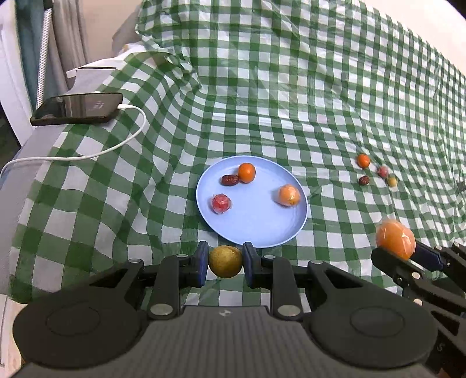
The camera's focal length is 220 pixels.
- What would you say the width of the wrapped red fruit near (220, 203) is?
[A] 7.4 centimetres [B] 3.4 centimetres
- [B]
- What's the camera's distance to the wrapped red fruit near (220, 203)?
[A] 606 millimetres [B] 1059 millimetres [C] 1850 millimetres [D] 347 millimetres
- [D]
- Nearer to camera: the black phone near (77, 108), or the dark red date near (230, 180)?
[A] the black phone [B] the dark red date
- [A]
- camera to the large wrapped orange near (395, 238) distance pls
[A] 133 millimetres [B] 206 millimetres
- [A]
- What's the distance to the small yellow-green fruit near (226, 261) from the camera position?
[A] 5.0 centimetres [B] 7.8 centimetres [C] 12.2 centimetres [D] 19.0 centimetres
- [C]
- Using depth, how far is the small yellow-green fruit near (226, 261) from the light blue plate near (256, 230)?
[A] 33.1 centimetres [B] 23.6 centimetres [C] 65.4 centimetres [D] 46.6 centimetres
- [B]
